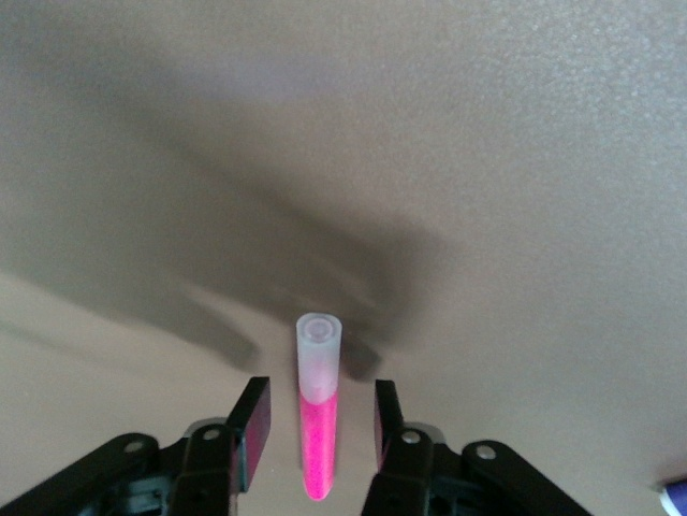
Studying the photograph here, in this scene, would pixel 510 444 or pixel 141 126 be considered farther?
pixel 510 444

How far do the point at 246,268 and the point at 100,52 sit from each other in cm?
6.9

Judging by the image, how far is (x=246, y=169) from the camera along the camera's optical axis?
111 mm

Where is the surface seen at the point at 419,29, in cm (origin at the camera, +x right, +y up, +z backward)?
(1.5, 4.9, -8.6)

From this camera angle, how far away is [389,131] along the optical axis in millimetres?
101

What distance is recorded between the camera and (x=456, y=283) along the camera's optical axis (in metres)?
0.13

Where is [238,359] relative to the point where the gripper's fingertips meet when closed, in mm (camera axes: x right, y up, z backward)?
(-33, 23, -2)

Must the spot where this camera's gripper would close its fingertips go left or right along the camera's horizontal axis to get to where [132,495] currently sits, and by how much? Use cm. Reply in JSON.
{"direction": "left", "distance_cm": 4.3}

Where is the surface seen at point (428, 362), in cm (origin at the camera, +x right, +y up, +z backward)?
(3.1, -3.8, -15.7)

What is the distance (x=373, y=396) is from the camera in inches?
6.89

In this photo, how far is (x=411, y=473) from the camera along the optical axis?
0.10 meters

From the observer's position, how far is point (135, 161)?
0.369ft

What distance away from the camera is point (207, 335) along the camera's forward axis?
0.16 meters

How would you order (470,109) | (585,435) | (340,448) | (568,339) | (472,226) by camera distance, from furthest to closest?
(340,448) > (585,435) > (568,339) > (472,226) > (470,109)

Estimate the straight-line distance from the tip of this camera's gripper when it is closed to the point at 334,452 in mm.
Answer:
57

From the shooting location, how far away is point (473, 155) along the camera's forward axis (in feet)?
0.34

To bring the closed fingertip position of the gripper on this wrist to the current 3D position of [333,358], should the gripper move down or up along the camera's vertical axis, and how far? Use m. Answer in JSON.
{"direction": "up", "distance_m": 0.028}

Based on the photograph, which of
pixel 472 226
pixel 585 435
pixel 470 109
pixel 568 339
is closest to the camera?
pixel 470 109

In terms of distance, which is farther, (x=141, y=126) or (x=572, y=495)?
(x=572, y=495)

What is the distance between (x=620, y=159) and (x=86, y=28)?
0.13 meters

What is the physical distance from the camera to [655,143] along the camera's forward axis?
97 millimetres

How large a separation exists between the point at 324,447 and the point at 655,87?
0.570 feet

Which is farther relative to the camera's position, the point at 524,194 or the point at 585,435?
the point at 585,435

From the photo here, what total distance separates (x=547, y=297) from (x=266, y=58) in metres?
0.11

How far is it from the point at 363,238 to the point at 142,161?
0.212ft

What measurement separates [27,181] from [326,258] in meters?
0.09

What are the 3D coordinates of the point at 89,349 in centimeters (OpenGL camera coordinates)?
(-10.7, -3.6, -17.1)
